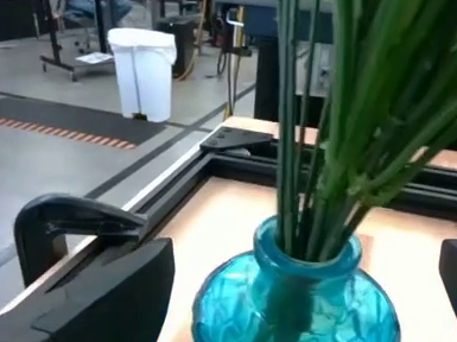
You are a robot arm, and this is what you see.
- Left or right of the gripper: the black frame rail at (247, 149)?
= left
- How far is it, along the gripper's heading, from the fingertips to the black frame rail at (247, 149) (metres)?
= 0.277
